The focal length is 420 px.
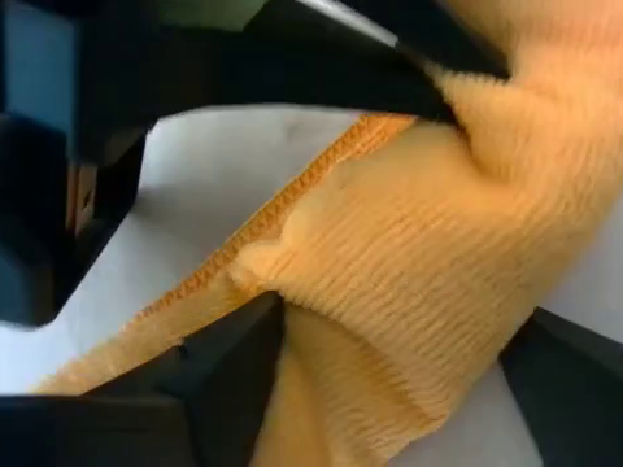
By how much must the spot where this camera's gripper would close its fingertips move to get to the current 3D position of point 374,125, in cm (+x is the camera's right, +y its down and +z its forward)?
(-0.2, -5.0, 0.9)

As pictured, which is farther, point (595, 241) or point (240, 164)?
point (240, 164)

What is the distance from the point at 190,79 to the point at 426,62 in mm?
44

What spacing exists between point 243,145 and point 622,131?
0.101 m

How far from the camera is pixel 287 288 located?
0.308 feet

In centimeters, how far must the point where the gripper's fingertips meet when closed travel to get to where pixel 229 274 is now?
4.2

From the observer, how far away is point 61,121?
2.81 inches

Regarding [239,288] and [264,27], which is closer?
[264,27]

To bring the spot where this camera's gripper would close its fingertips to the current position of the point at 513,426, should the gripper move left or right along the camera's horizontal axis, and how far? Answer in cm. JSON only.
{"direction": "right", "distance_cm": 2.5}

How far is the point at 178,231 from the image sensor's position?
13.2cm

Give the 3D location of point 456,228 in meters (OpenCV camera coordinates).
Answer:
(0.027, -0.001, 0.077)

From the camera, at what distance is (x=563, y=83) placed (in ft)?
0.233

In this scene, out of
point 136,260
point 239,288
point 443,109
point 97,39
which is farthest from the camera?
point 136,260

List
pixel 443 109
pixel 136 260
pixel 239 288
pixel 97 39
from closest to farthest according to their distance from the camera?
pixel 97 39 → pixel 443 109 → pixel 239 288 → pixel 136 260

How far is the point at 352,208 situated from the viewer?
0.087 m

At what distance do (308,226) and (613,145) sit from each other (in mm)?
60

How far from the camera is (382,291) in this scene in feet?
0.272

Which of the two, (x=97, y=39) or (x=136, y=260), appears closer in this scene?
(x=97, y=39)

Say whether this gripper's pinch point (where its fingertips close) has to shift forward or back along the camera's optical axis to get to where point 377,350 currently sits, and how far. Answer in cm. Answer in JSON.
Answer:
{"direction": "back", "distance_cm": 2.1}

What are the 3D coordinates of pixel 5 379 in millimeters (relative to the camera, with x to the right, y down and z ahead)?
(-91, 44, 133)

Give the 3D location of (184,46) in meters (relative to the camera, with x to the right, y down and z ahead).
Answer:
(-0.020, -0.030, 0.070)

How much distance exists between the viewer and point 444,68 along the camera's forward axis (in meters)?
0.077

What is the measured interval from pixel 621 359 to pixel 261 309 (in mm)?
68

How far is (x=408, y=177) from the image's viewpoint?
0.275 feet

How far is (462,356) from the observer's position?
0.085 m

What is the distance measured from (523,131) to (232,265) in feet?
0.243
